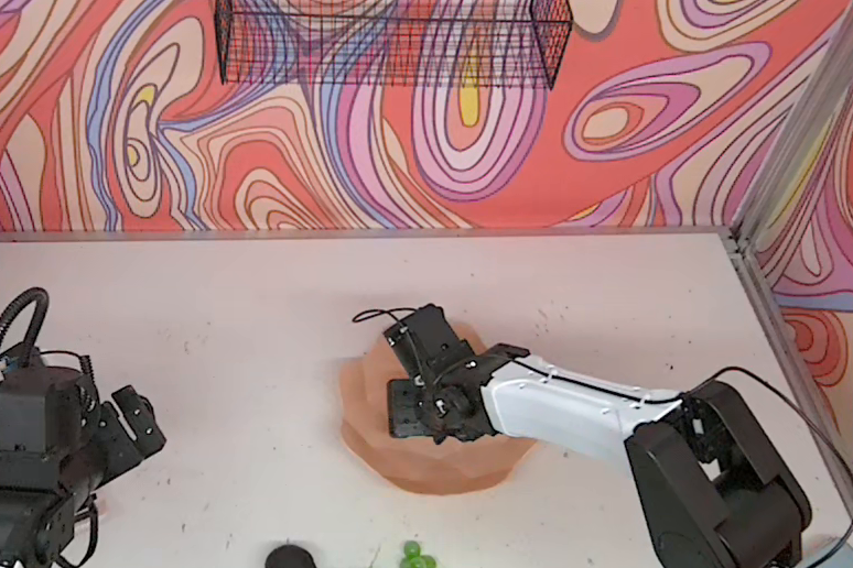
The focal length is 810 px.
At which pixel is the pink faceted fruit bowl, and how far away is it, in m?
(423, 463), 0.982 m
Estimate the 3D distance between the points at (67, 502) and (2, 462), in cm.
5.8
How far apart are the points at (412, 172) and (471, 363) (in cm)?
51.2
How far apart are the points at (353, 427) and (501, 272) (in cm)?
38.7
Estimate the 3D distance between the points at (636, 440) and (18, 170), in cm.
95.9
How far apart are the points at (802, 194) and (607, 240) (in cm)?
27.1
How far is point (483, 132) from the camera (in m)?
1.157
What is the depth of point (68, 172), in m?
1.187
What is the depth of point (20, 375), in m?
0.623
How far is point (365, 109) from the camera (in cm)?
112.0
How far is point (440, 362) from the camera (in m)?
0.800
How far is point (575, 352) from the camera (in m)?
1.103
